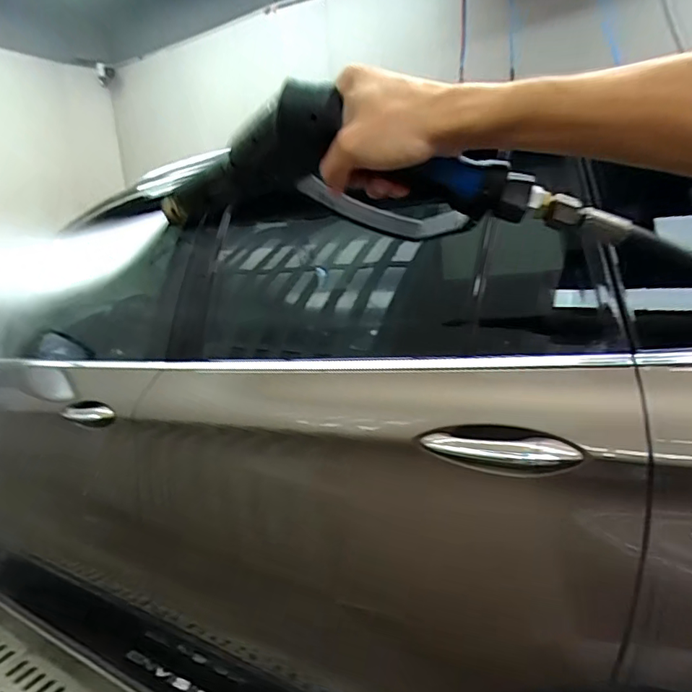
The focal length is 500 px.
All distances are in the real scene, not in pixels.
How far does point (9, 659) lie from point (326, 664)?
1.53 m

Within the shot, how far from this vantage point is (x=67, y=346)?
6.179 feet

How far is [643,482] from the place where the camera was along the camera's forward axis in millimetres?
655

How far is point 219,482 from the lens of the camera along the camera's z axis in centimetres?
159.0

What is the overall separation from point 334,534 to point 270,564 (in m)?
0.22

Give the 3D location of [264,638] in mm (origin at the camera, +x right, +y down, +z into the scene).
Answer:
(-213, 766, 1312)

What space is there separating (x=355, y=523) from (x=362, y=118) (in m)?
1.26

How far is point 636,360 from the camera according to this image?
2.370 feet

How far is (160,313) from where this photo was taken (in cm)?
198.3

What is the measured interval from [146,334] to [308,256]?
742 millimetres

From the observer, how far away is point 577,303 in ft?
4.81

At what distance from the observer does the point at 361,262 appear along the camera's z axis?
1758 millimetres

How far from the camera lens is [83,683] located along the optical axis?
1791mm

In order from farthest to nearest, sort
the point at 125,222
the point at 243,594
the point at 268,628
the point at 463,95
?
the point at 125,222
the point at 243,594
the point at 268,628
the point at 463,95

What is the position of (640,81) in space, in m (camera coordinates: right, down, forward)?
(0.173, -0.155, 0.294)

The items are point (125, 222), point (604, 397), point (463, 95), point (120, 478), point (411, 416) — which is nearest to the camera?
point (463, 95)

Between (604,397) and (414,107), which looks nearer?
(414,107)

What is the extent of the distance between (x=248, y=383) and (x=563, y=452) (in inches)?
26.46

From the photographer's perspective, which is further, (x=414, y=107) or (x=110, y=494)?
(x=110, y=494)

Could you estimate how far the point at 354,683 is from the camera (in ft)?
3.95

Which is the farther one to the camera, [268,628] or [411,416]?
[268,628]

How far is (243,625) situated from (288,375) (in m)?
0.83

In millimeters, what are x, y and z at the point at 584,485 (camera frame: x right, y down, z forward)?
(325, 190, 682)
